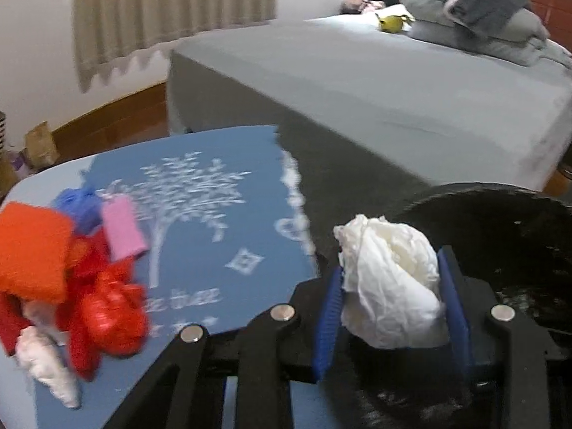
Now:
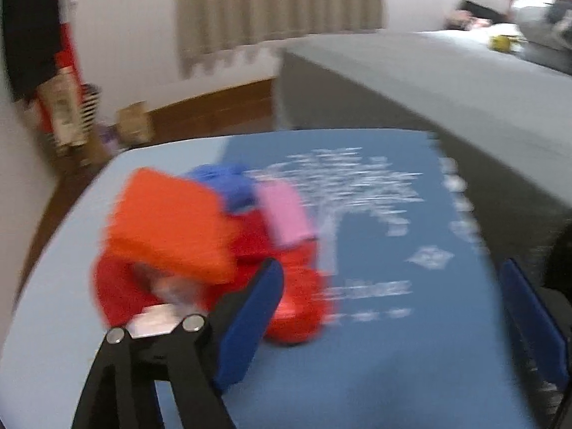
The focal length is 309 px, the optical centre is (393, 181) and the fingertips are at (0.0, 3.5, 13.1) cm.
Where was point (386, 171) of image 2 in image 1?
[219, 174]
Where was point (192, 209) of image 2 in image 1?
[45, 236]
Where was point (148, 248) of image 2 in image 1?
[3, 277]
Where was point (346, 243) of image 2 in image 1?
[171, 254]
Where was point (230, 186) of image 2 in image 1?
[82, 208]
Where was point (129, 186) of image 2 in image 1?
out of view
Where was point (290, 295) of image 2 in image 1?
[105, 310]
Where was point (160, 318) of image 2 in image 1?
[29, 338]
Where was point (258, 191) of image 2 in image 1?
[103, 210]
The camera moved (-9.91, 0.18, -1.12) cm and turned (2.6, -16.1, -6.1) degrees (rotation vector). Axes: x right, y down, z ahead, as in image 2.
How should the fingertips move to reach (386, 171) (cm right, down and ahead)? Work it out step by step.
Match in image 1: (219, 174)
Lens distortion: too large to triangulate
Depth ~ 39.5 cm
Right of the camera = (x - centre x) * depth / focal length = (386 - 393) * 39.5 / 309 = -0.9 cm
Down from the camera = (y - centre y) * depth / focal length = (171 - 181) * 39.5 / 309 = -1.3 cm
Offset = (right, down, depth) - fingertips = (-0.9, -1.3, 39.5) - (0.0, 3.5, 13.1) = (-0.9, -4.8, 26.4) cm
If I closed now, would that point be between the fingertips? no
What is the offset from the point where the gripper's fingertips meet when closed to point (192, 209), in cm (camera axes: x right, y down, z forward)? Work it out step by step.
Match in image 1: (45, 236)
Lens distortion: too large to triangulate
Depth ~ 21.9 cm
Right of the camera ~ -16.9 cm
Down from the camera ~ 2.3 cm
Offset = (right, down, depth) - fingertips = (-16.9, 2.3, 21.9) - (0.0, 3.5, 13.1) = (-16.9, -1.2, 8.8) cm
If I closed now, would that point be between the fingertips? no
